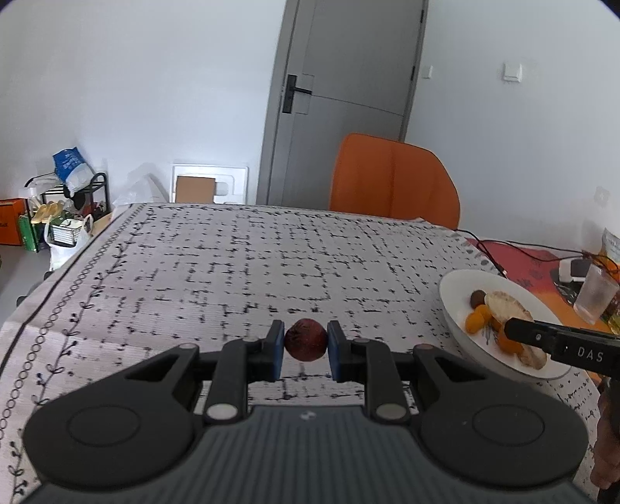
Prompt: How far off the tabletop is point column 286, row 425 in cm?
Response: 13.2

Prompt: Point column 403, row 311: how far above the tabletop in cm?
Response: 0.0

